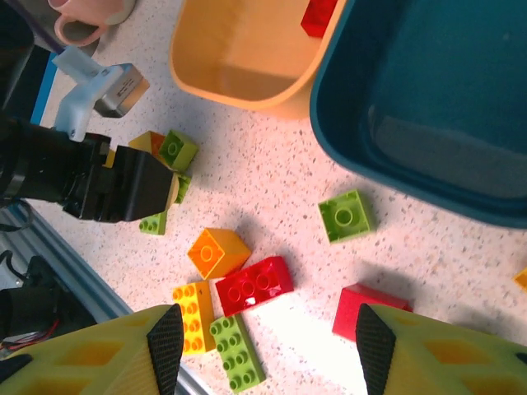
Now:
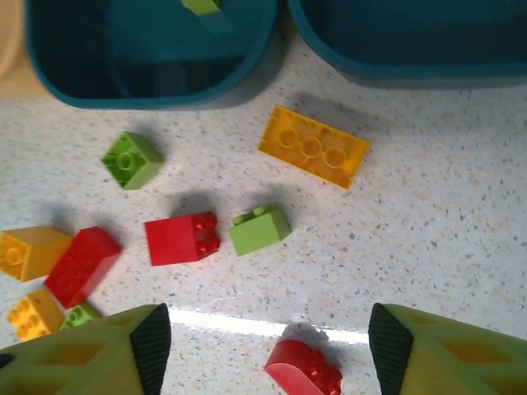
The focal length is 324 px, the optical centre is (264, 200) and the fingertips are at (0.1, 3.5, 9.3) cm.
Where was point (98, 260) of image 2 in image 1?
[275, 293]
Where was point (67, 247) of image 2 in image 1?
[246, 261]
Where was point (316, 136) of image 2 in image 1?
out of view
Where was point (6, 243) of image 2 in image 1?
[205, 239]
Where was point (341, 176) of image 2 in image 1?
out of view
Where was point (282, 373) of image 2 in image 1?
out of view
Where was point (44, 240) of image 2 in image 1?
[233, 250]
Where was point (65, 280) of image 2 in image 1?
[235, 291]
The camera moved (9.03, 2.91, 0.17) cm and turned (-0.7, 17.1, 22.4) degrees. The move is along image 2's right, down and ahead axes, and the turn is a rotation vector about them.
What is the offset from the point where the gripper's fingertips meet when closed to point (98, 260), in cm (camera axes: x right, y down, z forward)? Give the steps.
Match in image 1: (275, 293)
Lens distortion: small
With the camera's turn undone = (275, 293) rotated by (0.7, -17.1, -22.4) degrees = (214, 298)
Shift in x = 214 - 98 = 116 px
Pixels from centre = 214 - 264 = -50 px
Depth = (focal length × move right - pixels from centre × move ahead) / shift = (324 × 9.03 - (-50) × 0.17) / 116 = (2925.72 - (-8.5)) / 116 = 2934.22 / 116 = 25.3 cm
Right of the camera = (x - centre x) × depth / focal length = (98 - 264) × 25.3 / 324 = -13.0 cm
Down from the camera = (y - centre y) × depth / focal length = (260 - 200) × 25.3 / 324 = 4.7 cm
Offset = (right, down, depth) - fingertips = (-13.0, 4.7, 25.3) - (0.1, 3.5, 9.3) = (-13.1, 1.2, 16.0) cm
Is that point where the fingertips would close? no
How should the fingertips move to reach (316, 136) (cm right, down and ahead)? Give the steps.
Match in image 1: out of view, so can't triangulate
Depth by eye ≈ 20.1 cm
Right of the camera = (x - centre x) × depth / focal length = (316 - 264) × 20.1 / 324 = 3.2 cm
Down from the camera = (y - centre y) × depth / focal length = (136 - 200) × 20.1 / 324 = -4.0 cm
Offset = (right, down, depth) - fingertips = (3.2, -4.0, 20.1) - (0.1, 3.5, 9.3) = (3.1, -7.5, 10.8) cm
Is that point where the fingertips would close? no
